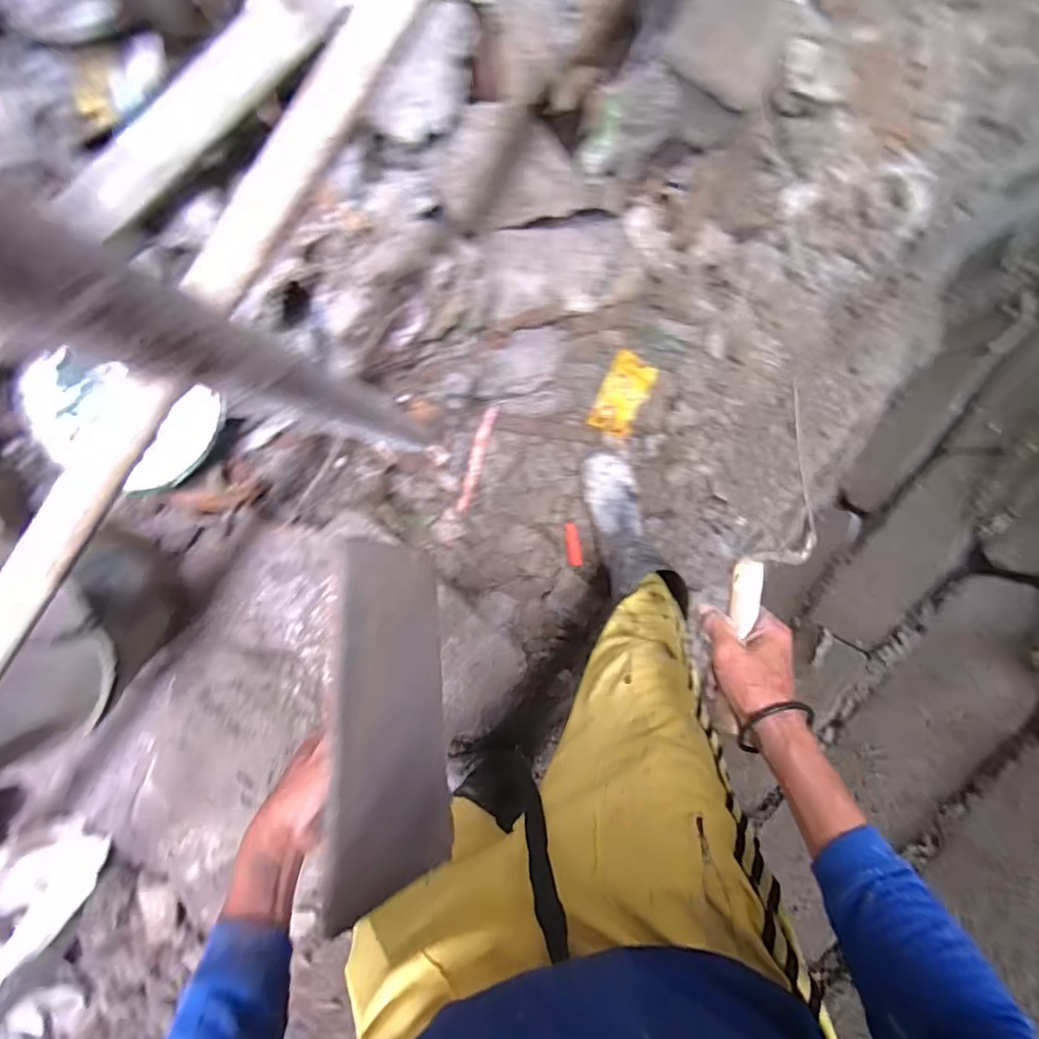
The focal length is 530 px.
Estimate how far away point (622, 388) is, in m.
1.175
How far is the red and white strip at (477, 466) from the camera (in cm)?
113.7
